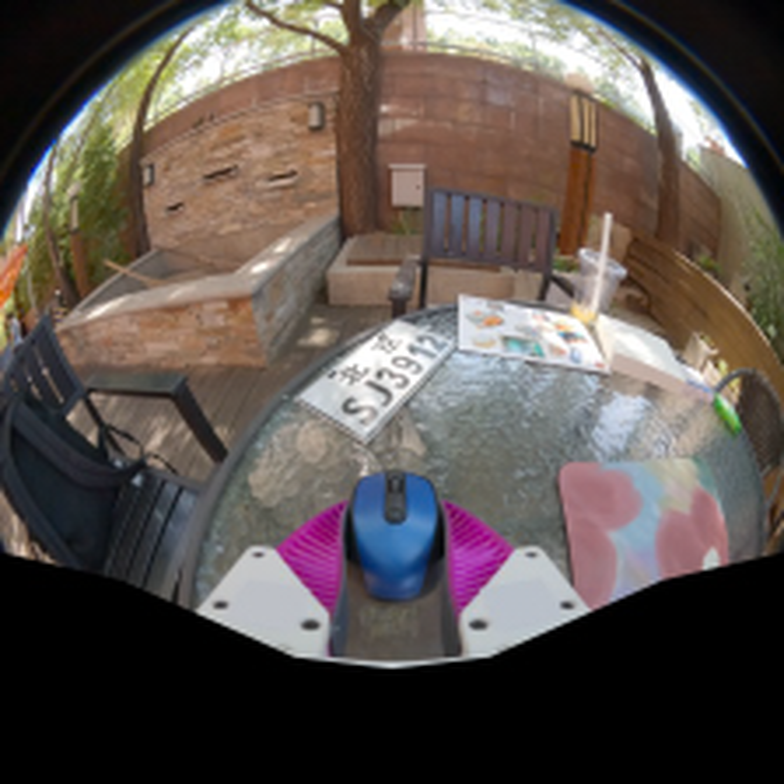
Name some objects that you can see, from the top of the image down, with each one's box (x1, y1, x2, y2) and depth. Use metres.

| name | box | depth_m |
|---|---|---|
| gray utility box | [388, 164, 424, 206] | 2.403 |
| black outdoor chair | [388, 189, 574, 318] | 0.921 |
| clear plastic cup | [570, 248, 626, 326] | 0.416 |
| open magazine | [458, 294, 609, 374] | 0.391 |
| white license plate | [298, 322, 455, 444] | 0.311 |

